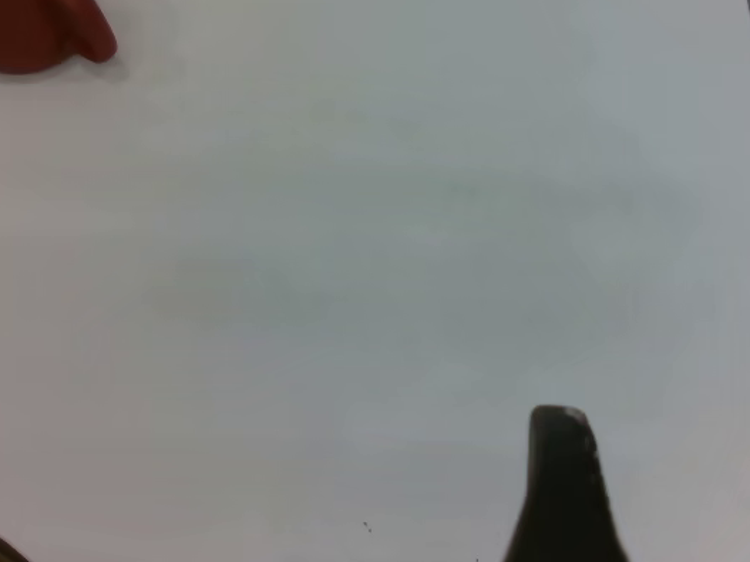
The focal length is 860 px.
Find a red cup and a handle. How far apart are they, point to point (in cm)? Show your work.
Red cup: pixel (34, 10), depth ≈ 52.7 cm
Handle: pixel (76, 6), depth ≈ 52.7 cm
Difference across the image ≈ 2.5 cm
Depth difference = 52.7 - 52.7 = 0.0 cm
Total distance = √(difference across the image² + depth difference²) = √(2.5² + 0.0²) = 2.5 cm
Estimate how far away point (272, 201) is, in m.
0.534
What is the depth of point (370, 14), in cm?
61.1
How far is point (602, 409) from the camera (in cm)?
47.7
